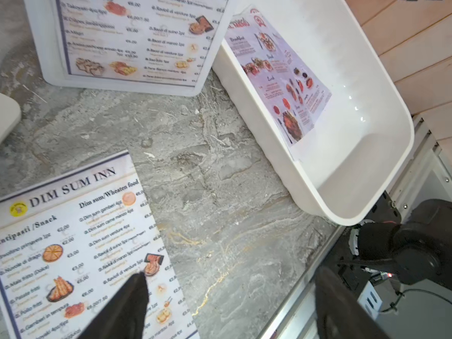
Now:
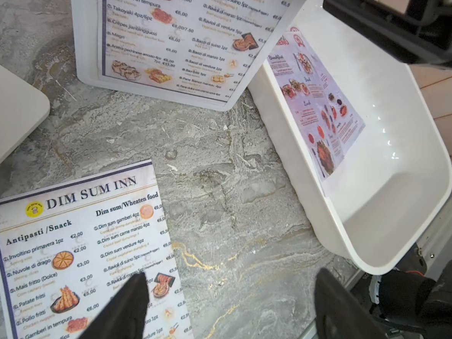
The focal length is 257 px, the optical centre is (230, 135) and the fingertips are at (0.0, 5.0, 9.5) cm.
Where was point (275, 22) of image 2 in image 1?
[225, 2]
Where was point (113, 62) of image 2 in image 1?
[76, 59]
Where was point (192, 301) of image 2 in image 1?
[183, 275]
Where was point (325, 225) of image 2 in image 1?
[298, 188]
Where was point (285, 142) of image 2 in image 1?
[253, 116]
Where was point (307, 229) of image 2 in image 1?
[285, 196]
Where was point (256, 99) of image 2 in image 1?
[223, 81]
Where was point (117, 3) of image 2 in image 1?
[70, 1]
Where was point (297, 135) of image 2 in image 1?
[262, 107]
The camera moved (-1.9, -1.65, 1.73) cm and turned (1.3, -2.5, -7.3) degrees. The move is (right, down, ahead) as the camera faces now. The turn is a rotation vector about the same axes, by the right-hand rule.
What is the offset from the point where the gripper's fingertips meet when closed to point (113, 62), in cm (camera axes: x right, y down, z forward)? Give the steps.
Same point in image 1: (76, 59)
Lens distortion: small, but non-square pixels can throw off triangulation
Depth by eye ≈ 23.4 cm
Right of the camera ≈ -10.7 cm
Down from the camera ≈ -6.2 cm
Offset = (right, down, depth) - fingertips = (-10.7, -6.2, 23.4) - (0.0, 5.0, 9.5) = (-10.7, -11.2, 13.9) cm
Between the fingers? no
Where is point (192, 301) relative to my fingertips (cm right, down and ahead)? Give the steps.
Same point in image 1: (183, 275)
Lens distortion: small
Without the rotation = (183, 275) rotated by (-1.3, 2.5, 7.3) degrees = (176, 275)
Shift in y = 275 - 301 = -26 px
Pixels from centre = 275 - 135 = 140 px
Depth = (focal length × move down - pixels from centre × move ahead) / shift = (257 × (-1.65) - 140 × 1.73) / (-26) = (-424.05 - 242.2) / (-26) = -666.25 / (-26) = 25.6 cm
Right of the camera ≈ -3.7 cm
Down from the camera ≈ 15.5 cm
Offset = (right, down, depth) - fingertips = (-3.7, 15.5, 25.6) - (0.0, 5.0, 9.5) = (-3.7, 10.5, 16.1) cm
Between the fingers? no
